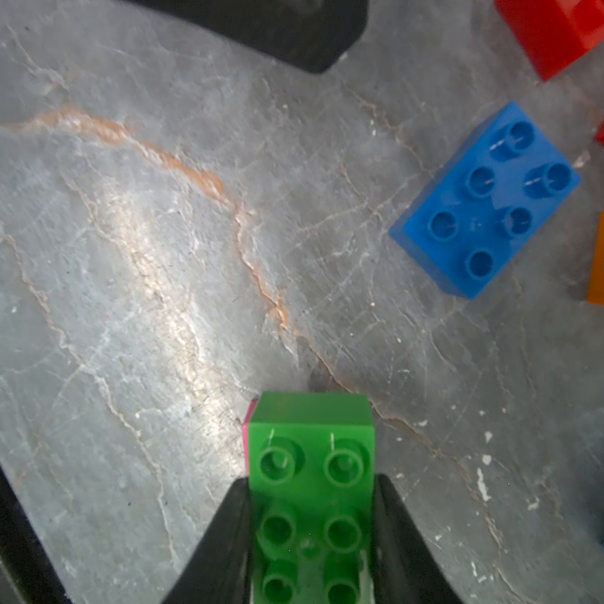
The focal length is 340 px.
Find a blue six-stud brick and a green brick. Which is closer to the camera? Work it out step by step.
Blue six-stud brick: pixel (501, 187), depth ≈ 10.4 cm
Green brick: pixel (310, 433), depth ≈ 8.3 cm
Comparison: 8.3 < 10.4
Closer to the camera: green brick
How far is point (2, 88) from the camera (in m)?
0.12
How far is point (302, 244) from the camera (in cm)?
12.3
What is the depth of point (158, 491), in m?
0.13
